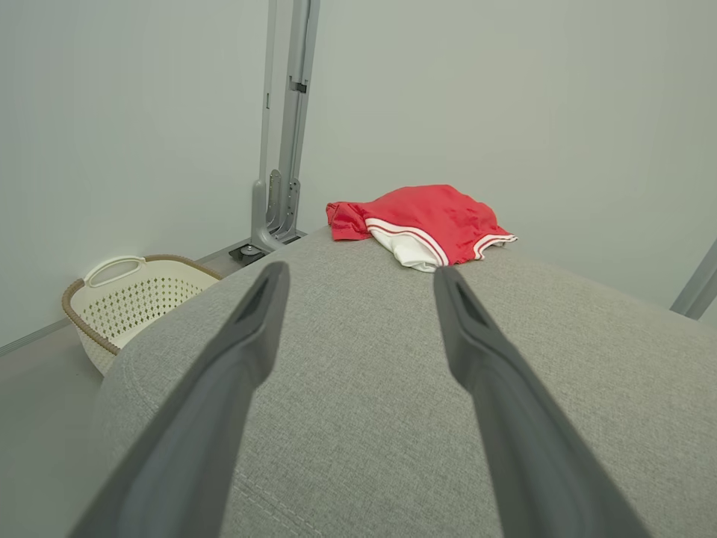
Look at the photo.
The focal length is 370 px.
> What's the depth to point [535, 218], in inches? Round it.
Approximately 31 in
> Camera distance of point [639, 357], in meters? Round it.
Approximately 0.35 m
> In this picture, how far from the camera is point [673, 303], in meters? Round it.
Approximately 0.74 m
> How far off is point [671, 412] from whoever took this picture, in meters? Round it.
Approximately 0.30 m
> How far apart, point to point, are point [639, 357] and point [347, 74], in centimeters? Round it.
Approximately 80 cm
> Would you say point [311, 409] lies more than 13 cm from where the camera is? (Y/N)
Y
